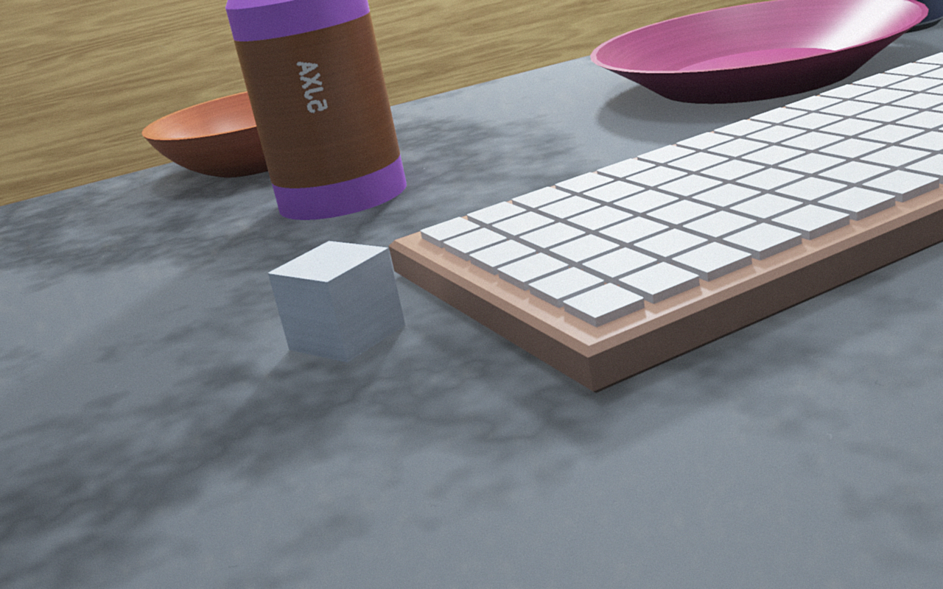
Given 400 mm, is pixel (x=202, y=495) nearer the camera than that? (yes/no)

yes

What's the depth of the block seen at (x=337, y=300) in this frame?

319 mm

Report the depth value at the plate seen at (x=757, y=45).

609 mm

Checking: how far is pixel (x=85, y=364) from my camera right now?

363 mm

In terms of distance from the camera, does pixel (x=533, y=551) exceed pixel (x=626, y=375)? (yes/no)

no

